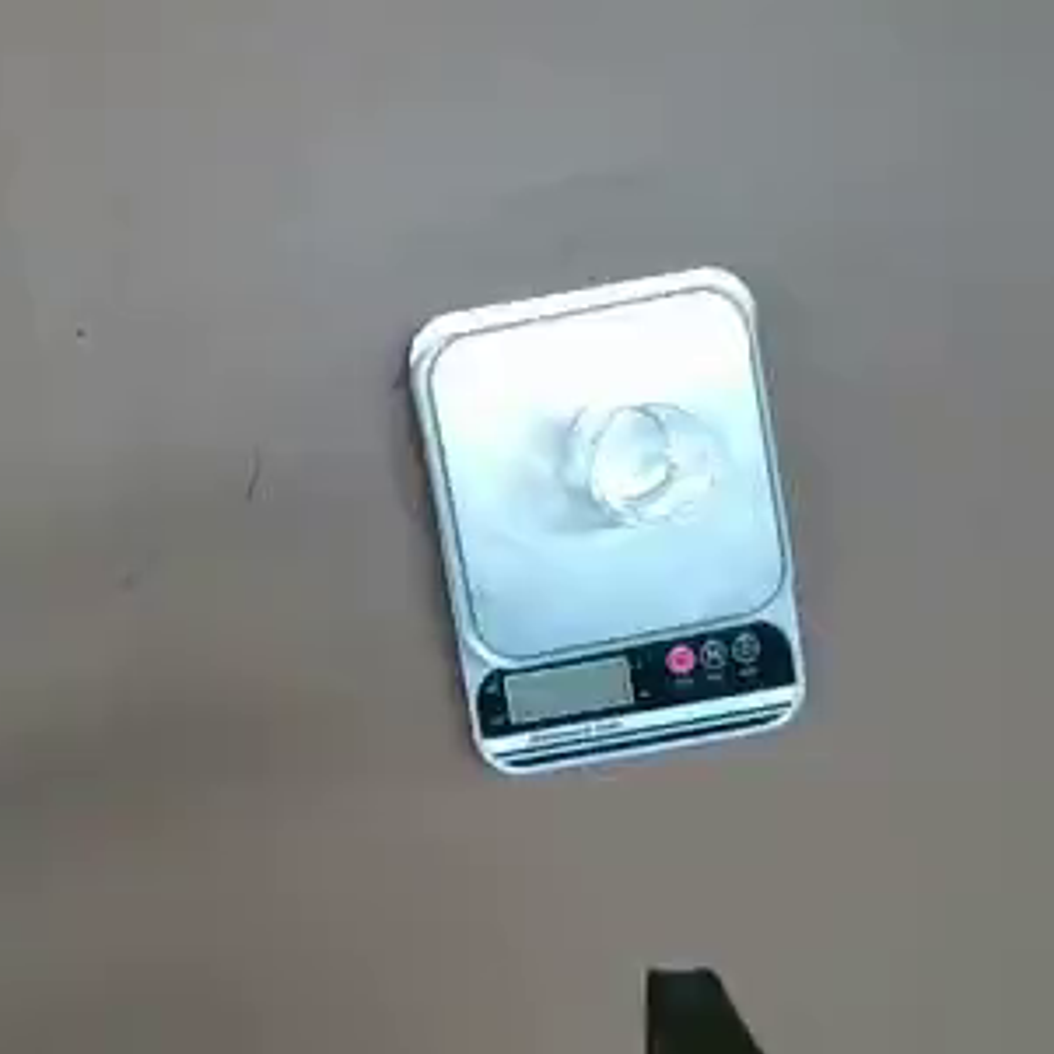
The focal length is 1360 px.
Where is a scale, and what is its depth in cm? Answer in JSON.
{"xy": [597, 428], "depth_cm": 56.0}
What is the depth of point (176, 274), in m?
0.588
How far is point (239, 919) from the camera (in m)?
0.621
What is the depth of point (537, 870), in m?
0.619
